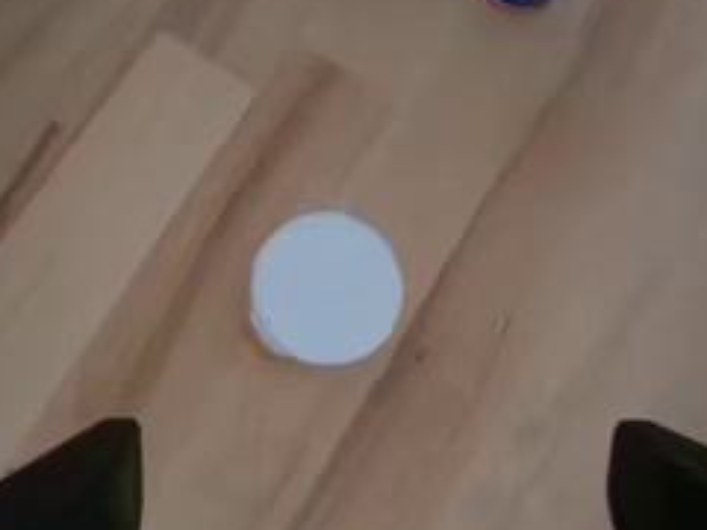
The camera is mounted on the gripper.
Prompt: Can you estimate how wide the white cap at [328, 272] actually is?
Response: 44mm

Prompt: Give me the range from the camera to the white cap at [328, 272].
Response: 279mm

